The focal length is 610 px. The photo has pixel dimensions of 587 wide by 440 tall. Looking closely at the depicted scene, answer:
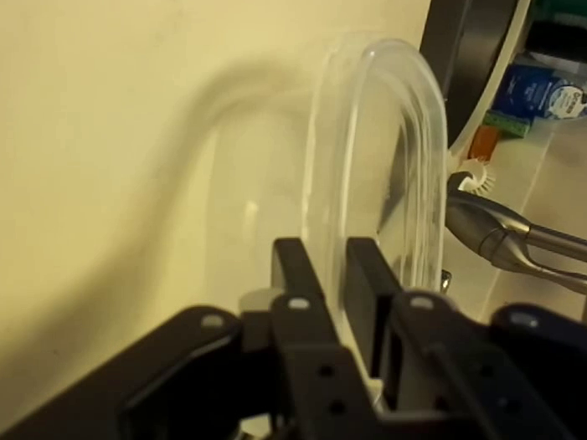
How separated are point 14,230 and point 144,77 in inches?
2.25

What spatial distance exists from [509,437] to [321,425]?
0.081 ft

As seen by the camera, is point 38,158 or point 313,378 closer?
point 313,378

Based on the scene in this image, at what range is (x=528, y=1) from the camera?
106.7 centimetres

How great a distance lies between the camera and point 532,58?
4.239 feet

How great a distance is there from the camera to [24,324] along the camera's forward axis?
157mm

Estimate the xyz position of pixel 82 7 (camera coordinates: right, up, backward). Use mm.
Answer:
(-50, 50, -140)

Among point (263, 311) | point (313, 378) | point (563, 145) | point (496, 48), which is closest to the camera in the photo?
point (313, 378)

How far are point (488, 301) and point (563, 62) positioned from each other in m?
0.683

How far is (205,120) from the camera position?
0.210 meters

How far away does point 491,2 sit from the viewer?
0.900 meters

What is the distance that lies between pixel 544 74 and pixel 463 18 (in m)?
0.500

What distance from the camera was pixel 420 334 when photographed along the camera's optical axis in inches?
4.72

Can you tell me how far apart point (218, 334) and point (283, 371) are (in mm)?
19

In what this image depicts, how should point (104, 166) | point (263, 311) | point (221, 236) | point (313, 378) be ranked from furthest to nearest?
point (221, 236)
point (104, 166)
point (263, 311)
point (313, 378)

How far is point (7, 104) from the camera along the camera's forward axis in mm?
128

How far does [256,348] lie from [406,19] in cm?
32.8

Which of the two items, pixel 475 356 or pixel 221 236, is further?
pixel 221 236

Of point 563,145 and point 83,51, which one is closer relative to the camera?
point 83,51

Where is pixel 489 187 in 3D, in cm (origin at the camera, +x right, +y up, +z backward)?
(30.2, 5.0, -100.9)

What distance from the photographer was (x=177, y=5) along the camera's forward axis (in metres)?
0.175

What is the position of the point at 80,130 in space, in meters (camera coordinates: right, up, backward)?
(-0.055, 0.023, -0.153)

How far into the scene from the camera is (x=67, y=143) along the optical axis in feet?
0.491
